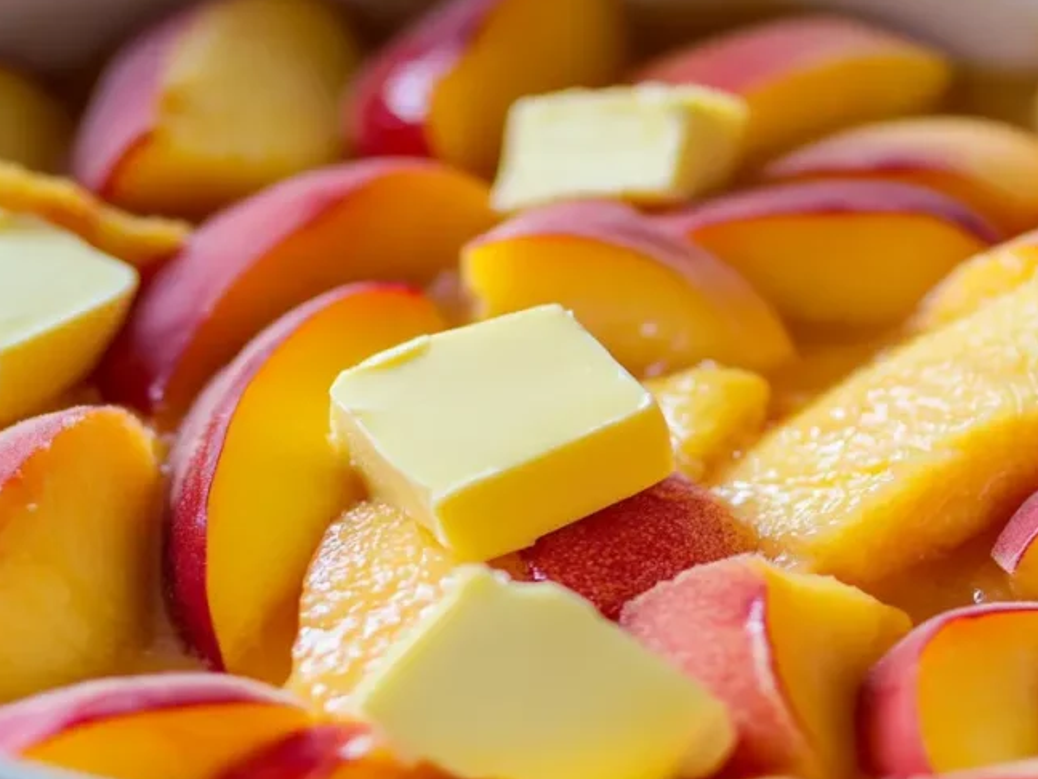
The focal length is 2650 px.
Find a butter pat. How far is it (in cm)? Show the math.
Position in the image: (542, 694)
Edge pixels: (385, 657), (732, 742)
Span in pixels = √((732 − 385)² + (742 − 657)²) = 357 px
Actual span ≈ 3.9 cm
Depth = focal length × actual span / span in pixels = 2650 × 3.9 / 357 = 28.9 cm
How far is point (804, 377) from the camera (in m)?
0.37
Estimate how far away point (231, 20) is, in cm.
42.2
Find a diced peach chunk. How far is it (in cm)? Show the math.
Position in the image: (250, 460)
Edge pixels: (201, 654), (345, 287)
Span in pixels = √((345 − 201)² + (654 − 287)²) = 394 px
Actual span ≈ 4.9 cm
Depth = focal length × actual span / span in pixels = 2650 × 4.9 / 394 = 33.0 cm
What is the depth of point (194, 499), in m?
0.33
